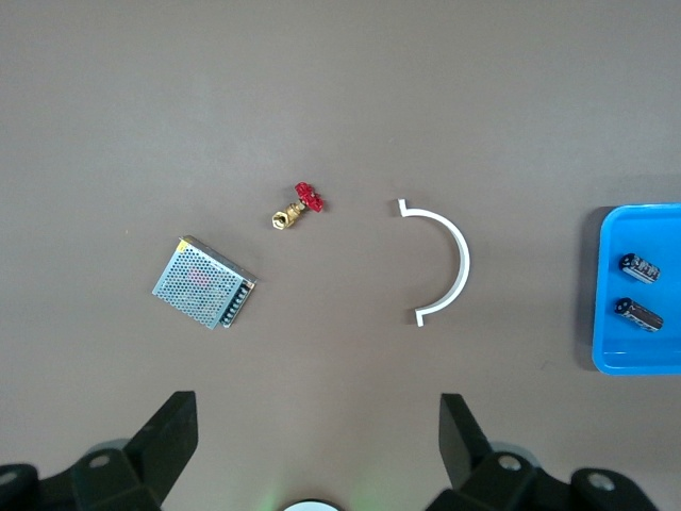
**Straight-line distance, the white curved bracket at 465,263 to the spot at 488,137?**
Around 19.1 cm

**If I'm looking through this camera, how far away is the spot at 135,95?**
Around 61.5 cm

**So how far away from us is the white curved bracket at 465,263 in this picture?**
Around 62.4 cm

**Depth reading at the spot at 425,160?**
Around 62.2 cm

